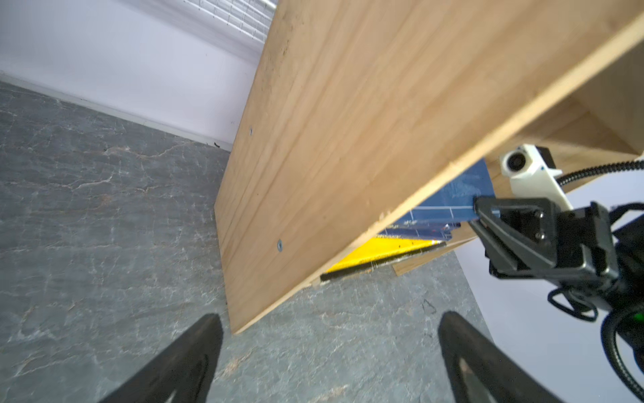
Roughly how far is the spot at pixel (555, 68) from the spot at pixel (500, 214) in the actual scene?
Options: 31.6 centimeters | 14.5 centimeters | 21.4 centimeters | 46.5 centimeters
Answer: 21.4 centimeters
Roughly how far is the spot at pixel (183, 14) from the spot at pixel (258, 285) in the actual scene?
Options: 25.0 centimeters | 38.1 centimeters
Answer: 38.1 centimeters
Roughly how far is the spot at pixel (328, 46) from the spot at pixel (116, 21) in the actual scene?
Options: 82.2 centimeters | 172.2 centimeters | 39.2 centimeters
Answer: 39.2 centimeters
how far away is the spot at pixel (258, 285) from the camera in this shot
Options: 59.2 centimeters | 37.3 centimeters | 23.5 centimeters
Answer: 23.5 centimeters
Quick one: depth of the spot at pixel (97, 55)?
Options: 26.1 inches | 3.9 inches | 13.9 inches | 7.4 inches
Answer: 13.9 inches
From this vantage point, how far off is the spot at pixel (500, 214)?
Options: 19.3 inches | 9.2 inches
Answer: 9.2 inches
